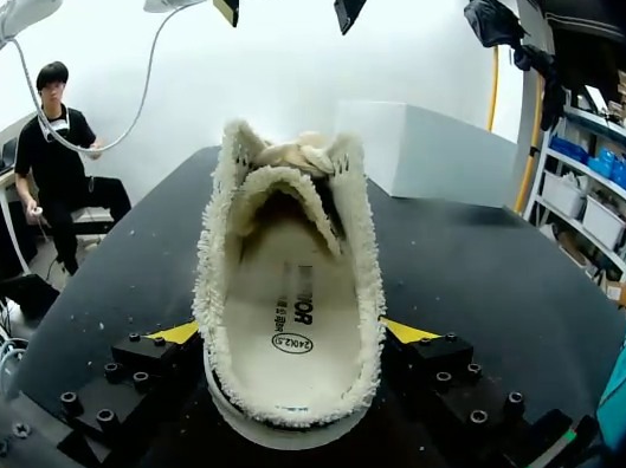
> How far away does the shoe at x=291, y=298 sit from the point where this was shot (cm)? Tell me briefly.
Roughly 12.2 centimetres.
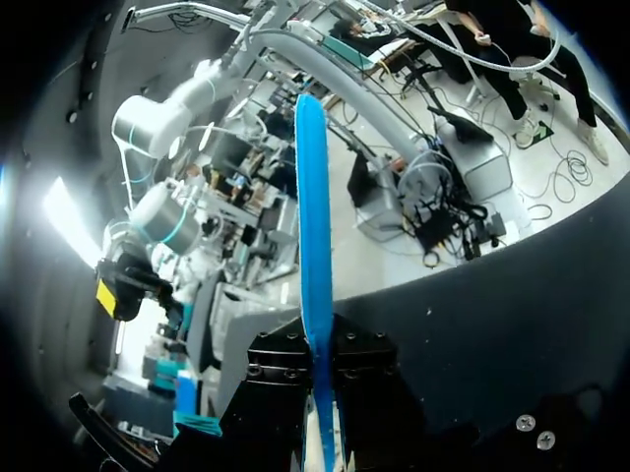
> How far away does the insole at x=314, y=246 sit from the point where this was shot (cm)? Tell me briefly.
Roughly 7.3 centimetres.
